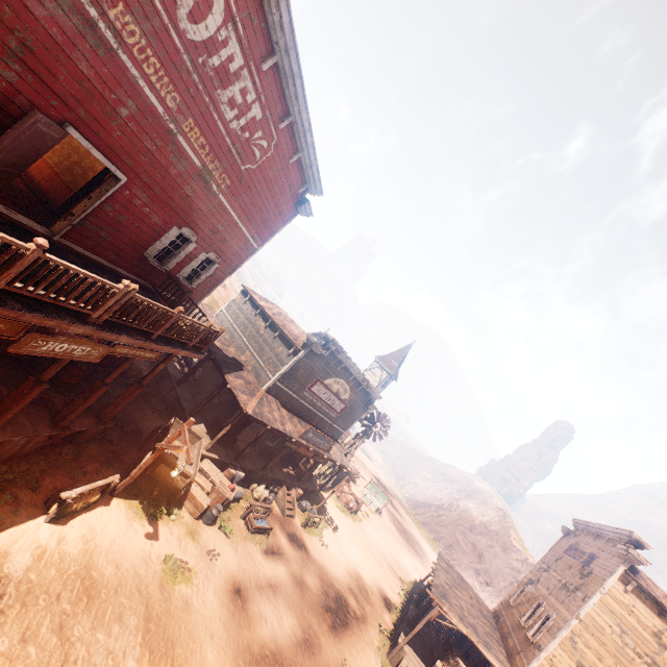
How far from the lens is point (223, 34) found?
7633mm

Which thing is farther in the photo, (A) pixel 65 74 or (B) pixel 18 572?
(B) pixel 18 572

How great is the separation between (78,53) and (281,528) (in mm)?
19470

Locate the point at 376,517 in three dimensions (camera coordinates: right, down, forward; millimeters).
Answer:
(4758, 20235, 36688)

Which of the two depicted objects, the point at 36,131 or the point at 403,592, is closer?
the point at 36,131

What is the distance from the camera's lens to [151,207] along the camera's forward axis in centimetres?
968

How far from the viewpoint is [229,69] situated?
8.33 m

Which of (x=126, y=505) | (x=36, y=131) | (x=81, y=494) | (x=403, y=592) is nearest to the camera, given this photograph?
(x=36, y=131)

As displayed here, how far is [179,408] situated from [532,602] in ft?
75.1

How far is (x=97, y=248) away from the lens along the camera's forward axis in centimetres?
941

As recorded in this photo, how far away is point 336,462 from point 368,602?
7829 millimetres

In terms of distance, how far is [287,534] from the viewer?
58.2ft

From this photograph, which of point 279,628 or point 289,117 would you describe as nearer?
point 289,117

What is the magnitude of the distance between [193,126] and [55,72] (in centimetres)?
309

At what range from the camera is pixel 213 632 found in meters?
9.77

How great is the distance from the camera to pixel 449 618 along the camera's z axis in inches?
632

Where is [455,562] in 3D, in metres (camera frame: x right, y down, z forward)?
(18.81, 35.13, 51.22)

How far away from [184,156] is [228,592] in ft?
45.6

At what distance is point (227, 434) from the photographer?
1753cm

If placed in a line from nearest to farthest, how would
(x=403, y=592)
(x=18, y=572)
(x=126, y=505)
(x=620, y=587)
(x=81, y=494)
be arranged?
(x=18, y=572), (x=81, y=494), (x=126, y=505), (x=620, y=587), (x=403, y=592)

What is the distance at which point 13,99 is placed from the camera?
5.94 meters

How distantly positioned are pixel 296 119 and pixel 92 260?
301 inches

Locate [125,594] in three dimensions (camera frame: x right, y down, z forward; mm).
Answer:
(-5333, 6697, 8555)
